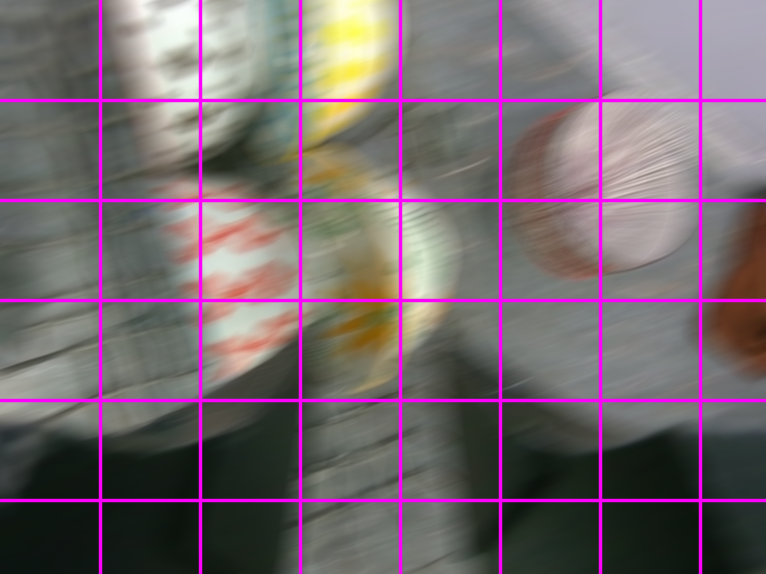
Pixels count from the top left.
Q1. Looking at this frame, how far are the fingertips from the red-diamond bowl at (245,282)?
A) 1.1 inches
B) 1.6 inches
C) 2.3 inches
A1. C

